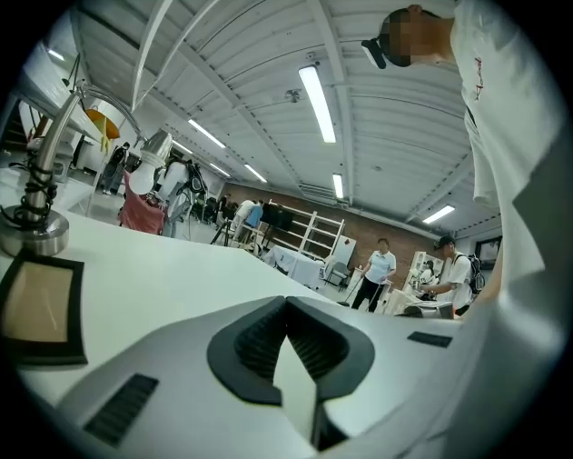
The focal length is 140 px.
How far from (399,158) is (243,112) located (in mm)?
2944

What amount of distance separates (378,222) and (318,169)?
2.535m

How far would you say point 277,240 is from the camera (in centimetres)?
468.4

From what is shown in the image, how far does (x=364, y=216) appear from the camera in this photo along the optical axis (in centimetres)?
407.0

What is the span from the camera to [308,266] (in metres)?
2.026

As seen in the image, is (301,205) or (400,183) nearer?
(400,183)

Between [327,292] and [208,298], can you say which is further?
[327,292]

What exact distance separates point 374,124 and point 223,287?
2481 mm

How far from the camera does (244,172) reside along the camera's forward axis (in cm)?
474.2

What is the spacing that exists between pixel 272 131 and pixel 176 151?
4.296 metres

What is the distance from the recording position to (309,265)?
2.040 meters

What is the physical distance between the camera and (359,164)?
8.277 feet

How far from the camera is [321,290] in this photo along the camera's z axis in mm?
3112

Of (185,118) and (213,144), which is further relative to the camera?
(213,144)

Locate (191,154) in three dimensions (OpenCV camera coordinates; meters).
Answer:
(-3.615, -2.849, 4.167)

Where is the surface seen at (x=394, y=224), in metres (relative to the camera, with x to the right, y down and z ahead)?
(3.393, -0.157, 3.661)

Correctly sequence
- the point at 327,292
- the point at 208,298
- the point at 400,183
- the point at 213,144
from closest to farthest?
1. the point at 208,298
2. the point at 400,183
3. the point at 327,292
4. the point at 213,144

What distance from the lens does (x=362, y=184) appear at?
10.490 ft

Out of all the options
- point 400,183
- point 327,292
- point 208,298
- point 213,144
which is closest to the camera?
point 208,298

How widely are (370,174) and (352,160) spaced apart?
2.490 feet

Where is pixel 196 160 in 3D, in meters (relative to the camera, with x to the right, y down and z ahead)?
(-3.357, -2.570, 4.241)

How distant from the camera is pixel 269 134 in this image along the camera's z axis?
2725mm

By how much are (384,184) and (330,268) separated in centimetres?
259.5
